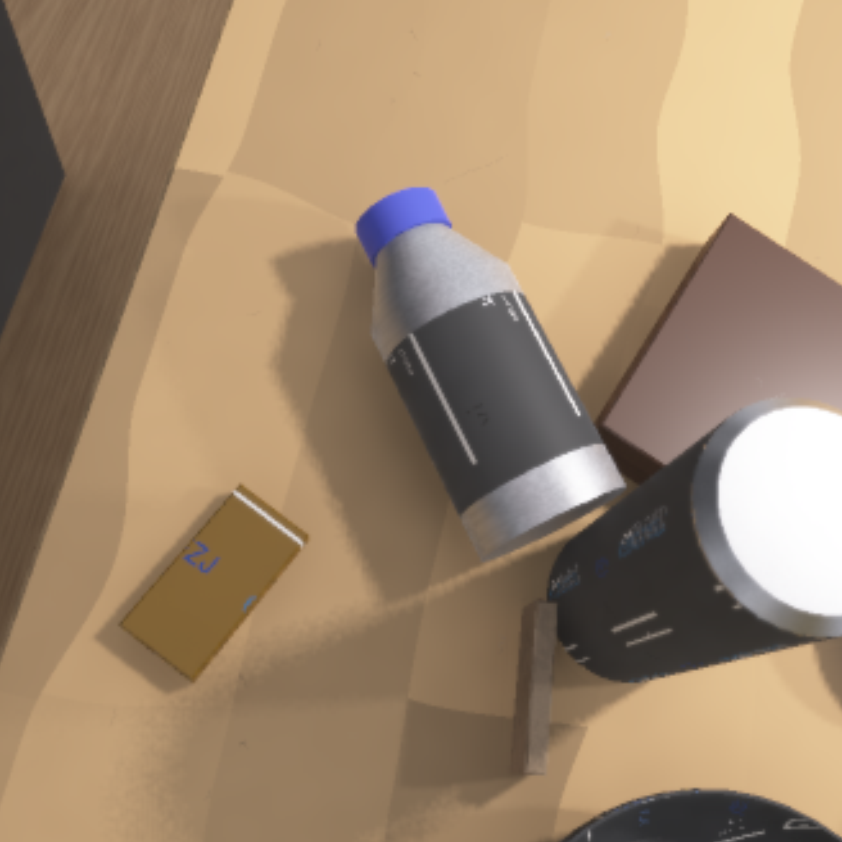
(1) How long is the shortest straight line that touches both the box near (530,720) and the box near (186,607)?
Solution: 73 mm.
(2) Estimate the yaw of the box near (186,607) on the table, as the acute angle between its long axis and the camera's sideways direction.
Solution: 54 degrees.
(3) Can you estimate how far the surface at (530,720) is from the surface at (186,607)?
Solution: 108 mm.
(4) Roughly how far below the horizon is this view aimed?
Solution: 70 degrees.
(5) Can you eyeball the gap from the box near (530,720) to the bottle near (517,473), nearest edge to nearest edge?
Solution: 18 mm.
